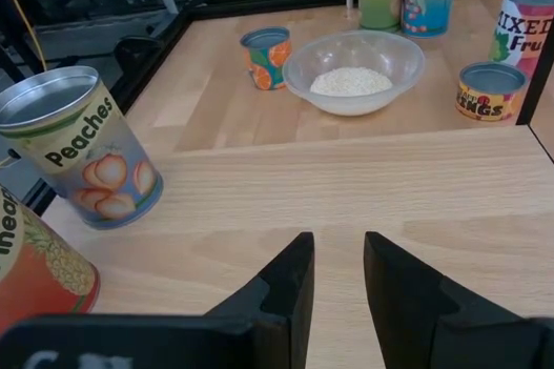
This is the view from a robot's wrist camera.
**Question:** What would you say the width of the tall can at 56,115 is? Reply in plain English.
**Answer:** The width of the tall can at 56,115 is 2.6 in.

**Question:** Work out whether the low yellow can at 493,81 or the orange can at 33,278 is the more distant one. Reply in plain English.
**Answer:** Between the low yellow can at 493,81 and the orange can at 33,278, the object deeper in the scene is the low yellow can.

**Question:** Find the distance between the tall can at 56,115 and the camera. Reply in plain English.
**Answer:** From the viewpoint of this photo, the tall can at 56,115 is 7.7 in away.

